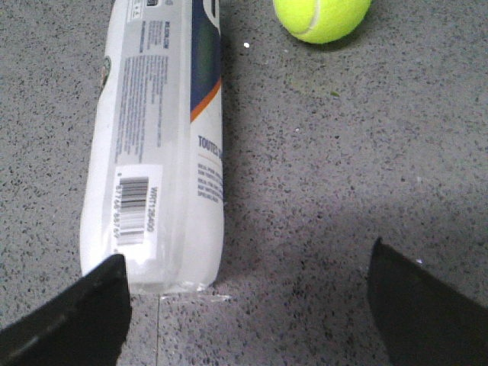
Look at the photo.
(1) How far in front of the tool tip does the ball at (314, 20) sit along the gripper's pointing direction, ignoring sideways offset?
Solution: That'd be 6.5 inches.
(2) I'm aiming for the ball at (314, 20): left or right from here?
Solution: I'd say right.
